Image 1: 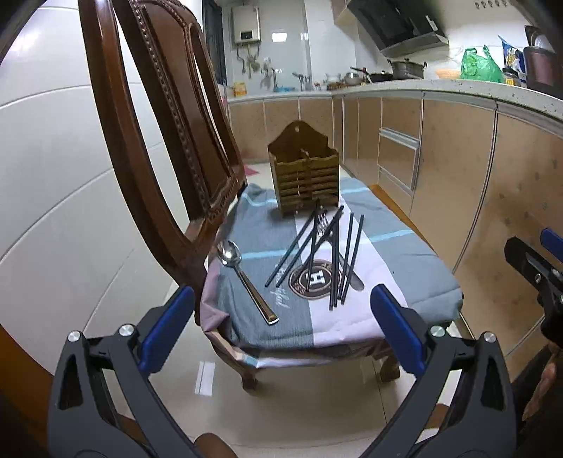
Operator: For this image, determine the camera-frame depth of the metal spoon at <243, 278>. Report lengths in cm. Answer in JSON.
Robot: {"result_cm": 33.0}
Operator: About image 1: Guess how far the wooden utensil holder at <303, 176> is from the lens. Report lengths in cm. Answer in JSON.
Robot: {"result_cm": 44.5}
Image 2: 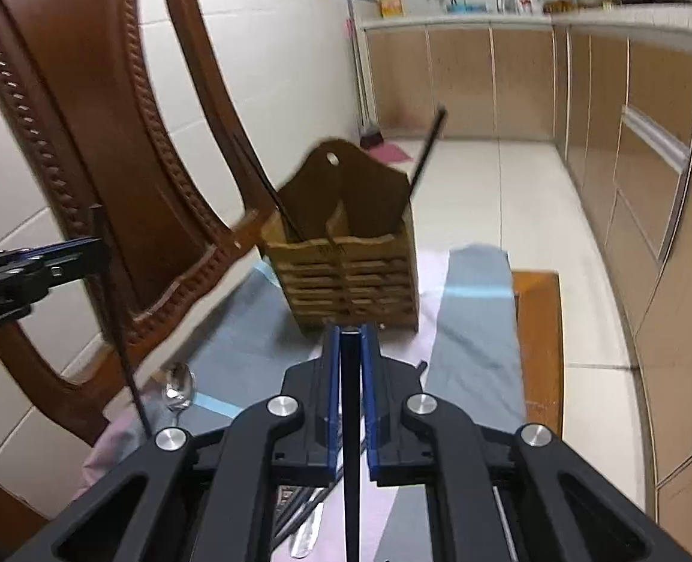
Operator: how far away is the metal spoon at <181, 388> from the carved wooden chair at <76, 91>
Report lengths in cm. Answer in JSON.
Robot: {"result_cm": 33.2}
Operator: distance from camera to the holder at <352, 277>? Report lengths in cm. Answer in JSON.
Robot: {"result_cm": 36.3}
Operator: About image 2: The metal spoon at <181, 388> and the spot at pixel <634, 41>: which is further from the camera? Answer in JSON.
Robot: {"result": "spot at pixel <634, 41>"}
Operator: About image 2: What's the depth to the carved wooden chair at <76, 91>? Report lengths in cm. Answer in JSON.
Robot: {"result_cm": 25.3}
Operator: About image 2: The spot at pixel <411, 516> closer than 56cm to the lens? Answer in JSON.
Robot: {"result": true}
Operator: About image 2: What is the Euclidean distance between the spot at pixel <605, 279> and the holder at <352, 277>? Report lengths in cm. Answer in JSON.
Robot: {"result_cm": 99.5}
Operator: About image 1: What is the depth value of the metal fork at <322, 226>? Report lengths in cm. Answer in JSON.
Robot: {"result_cm": 43.7}
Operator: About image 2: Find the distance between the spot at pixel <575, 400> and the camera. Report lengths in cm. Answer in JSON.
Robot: {"result_cm": 69.1}
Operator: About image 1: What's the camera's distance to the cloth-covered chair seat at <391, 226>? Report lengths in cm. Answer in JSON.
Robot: {"result_cm": 39.8}
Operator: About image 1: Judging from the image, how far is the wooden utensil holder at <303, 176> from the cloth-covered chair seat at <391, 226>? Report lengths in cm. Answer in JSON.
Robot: {"result_cm": 20.8}
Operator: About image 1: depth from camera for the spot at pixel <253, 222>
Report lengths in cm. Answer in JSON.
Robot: {"result_cm": 48.0}
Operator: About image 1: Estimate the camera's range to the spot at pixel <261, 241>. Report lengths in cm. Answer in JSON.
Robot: {"result_cm": 41.7}
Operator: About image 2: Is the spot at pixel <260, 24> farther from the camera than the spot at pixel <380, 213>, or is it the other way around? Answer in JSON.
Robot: {"result": "spot at pixel <260, 24>"}
